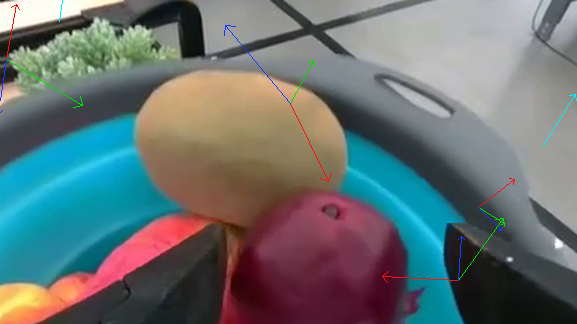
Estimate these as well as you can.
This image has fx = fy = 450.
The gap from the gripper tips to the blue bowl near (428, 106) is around 3.2 inches.
